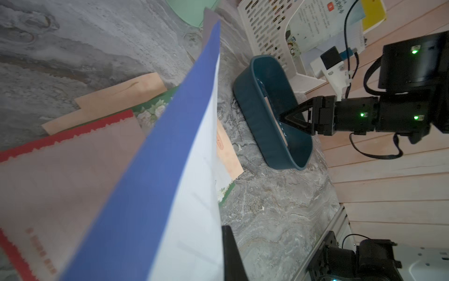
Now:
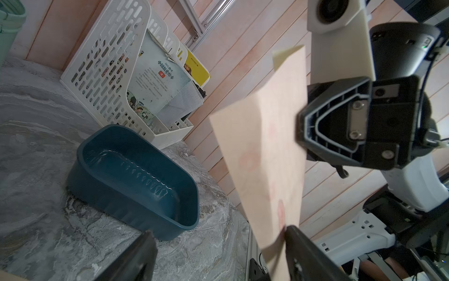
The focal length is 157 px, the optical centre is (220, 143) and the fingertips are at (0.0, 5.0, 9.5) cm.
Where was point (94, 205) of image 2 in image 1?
[243, 112]
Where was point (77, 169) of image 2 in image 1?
[243, 79]
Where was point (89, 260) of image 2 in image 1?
[237, 141]
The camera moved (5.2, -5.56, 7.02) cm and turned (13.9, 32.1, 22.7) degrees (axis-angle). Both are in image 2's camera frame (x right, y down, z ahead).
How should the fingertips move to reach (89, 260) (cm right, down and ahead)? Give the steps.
Same point in image 1: (237, 141)
Lens distortion: small, but non-square pixels can throw off triangulation
Depth ≈ 20.8 cm
Right of the camera ≈ -17.4 cm
Down from the camera ≈ 14.5 cm
Offset = (right, down, depth) − fingertips = (-17.4, 14.5, 20.8) − (0.0, 5.0, 9.5) = (-17.4, 9.5, 11.3) cm
Between the fingers? no
